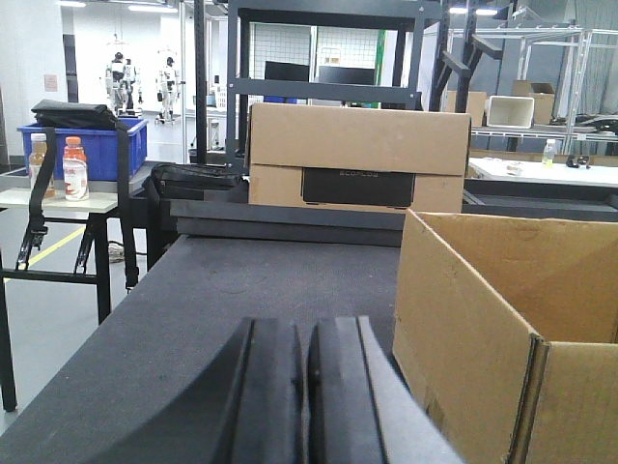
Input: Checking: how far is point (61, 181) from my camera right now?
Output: 57.9 in
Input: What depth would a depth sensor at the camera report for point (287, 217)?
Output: 41.5 in
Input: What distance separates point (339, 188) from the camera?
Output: 41.5 in
